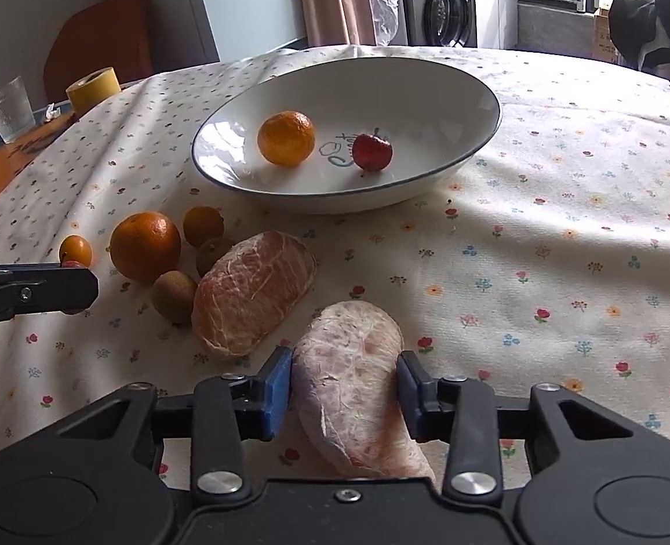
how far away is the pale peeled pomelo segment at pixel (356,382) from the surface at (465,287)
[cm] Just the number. 9.9
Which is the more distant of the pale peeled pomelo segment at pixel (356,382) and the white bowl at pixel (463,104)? white bowl
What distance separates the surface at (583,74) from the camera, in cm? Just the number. 36.5
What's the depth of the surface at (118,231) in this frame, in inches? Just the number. 8.8
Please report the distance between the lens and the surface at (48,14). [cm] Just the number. 95.3
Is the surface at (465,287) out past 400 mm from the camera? no
